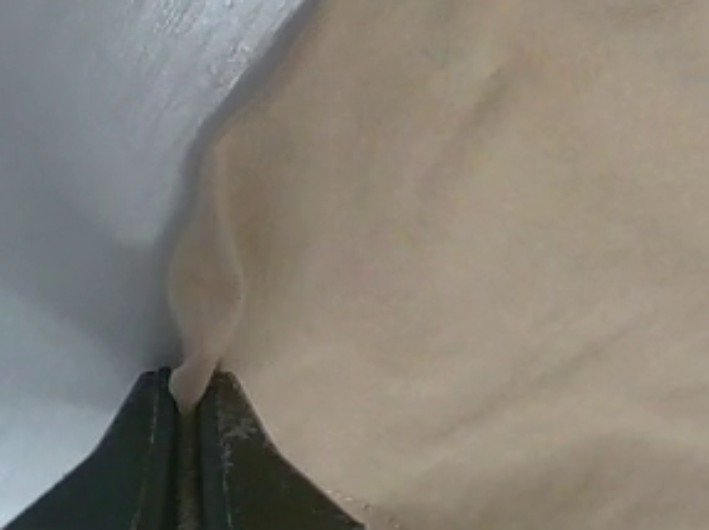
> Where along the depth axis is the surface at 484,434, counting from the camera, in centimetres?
About 16.8 centimetres.
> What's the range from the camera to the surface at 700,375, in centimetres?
About 17.9 centimetres.
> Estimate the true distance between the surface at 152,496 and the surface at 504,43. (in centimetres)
About 7.9 centimetres.
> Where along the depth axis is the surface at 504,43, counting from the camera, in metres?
About 0.137 metres.
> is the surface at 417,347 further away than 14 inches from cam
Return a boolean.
False
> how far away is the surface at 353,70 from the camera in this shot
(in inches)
About 5.2 inches.
